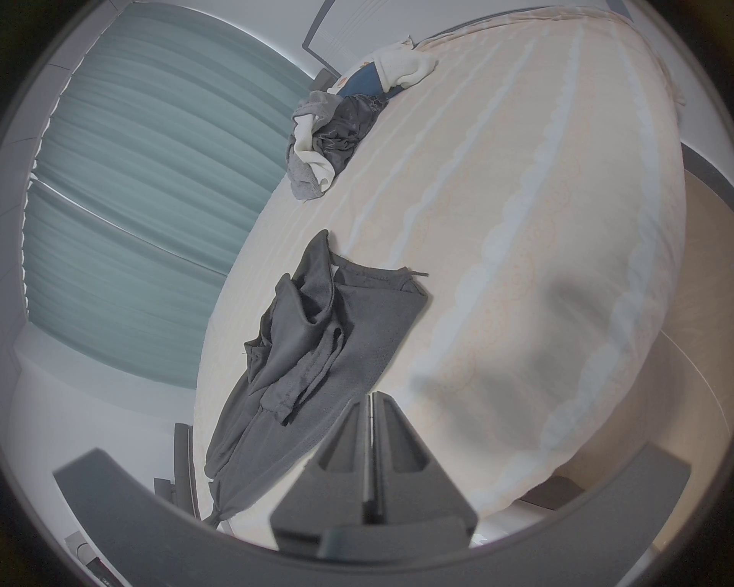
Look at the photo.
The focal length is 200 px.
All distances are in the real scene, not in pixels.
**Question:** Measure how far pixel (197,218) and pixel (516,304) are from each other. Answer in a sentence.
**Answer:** They're about 177.6 cm apart.

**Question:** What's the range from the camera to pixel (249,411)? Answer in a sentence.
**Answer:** It's about 22.3 cm away.

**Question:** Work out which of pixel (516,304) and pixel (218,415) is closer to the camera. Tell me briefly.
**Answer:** Pixel (516,304), it seems.

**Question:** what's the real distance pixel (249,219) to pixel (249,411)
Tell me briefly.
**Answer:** approx 154.4 cm

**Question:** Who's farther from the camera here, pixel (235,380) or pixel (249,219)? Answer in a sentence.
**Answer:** The farther one is pixel (249,219).

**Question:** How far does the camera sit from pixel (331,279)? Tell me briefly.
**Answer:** Roughly 18.8 cm from the viewpoint.

